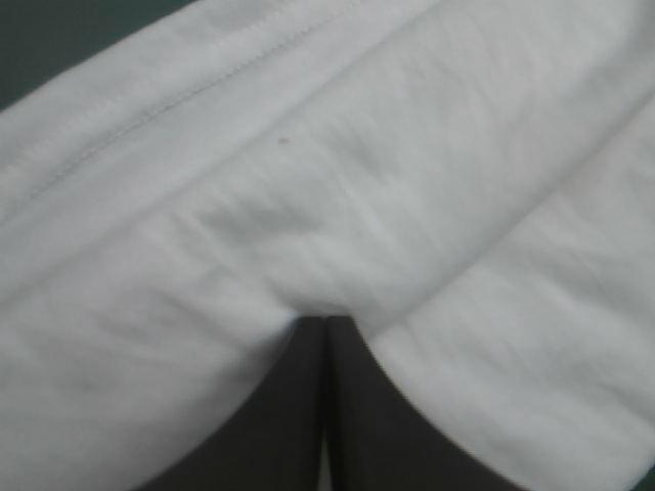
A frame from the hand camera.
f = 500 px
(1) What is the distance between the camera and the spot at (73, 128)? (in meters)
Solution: It's 0.112 meters away.
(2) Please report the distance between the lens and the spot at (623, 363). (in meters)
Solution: Maybe 0.144 meters.
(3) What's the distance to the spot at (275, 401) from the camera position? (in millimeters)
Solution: About 80 millimeters from the camera.
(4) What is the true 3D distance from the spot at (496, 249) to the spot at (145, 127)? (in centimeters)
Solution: approx 9.7 centimeters
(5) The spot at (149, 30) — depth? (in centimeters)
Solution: The spot at (149, 30) sits about 11.8 centimeters away.
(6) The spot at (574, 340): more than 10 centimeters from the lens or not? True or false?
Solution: true
